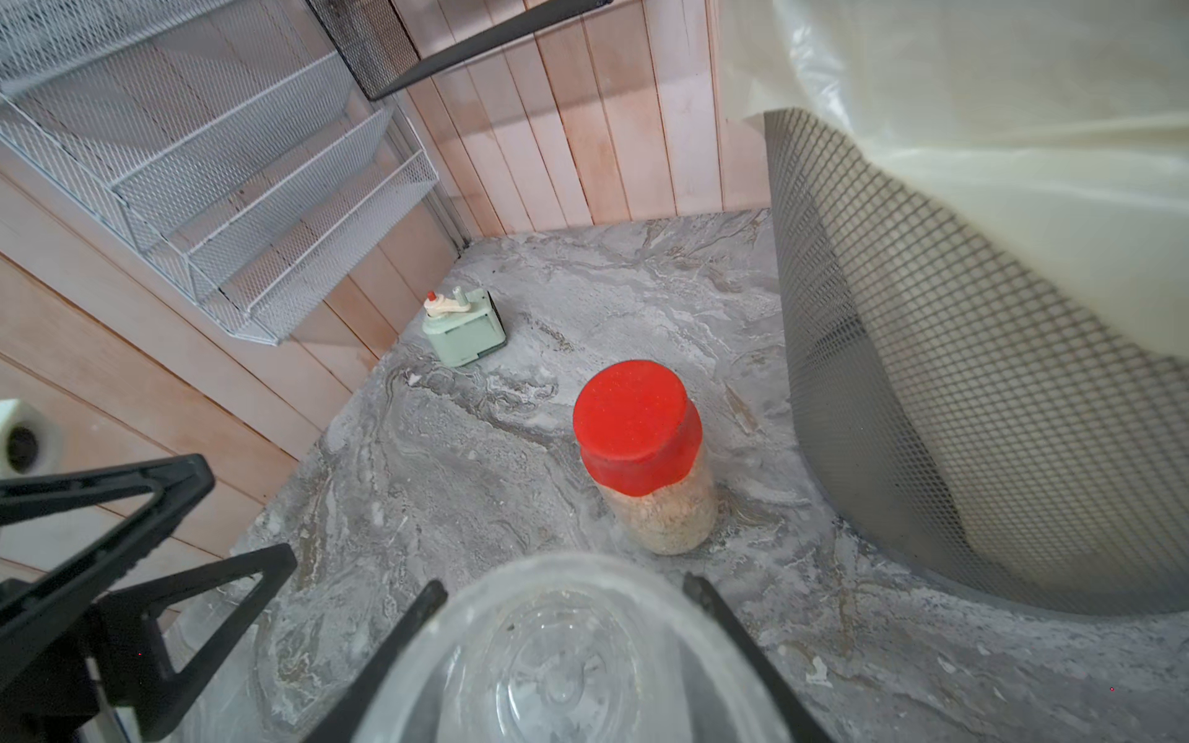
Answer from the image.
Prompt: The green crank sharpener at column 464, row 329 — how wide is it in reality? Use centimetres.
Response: 8.8 centimetres

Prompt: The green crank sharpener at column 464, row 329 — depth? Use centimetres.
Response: 49.3 centimetres

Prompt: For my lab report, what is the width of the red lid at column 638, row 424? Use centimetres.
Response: 6.4 centimetres

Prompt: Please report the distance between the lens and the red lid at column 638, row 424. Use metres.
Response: 0.223 metres

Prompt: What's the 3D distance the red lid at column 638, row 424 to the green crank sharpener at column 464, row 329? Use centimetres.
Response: 32.3 centimetres

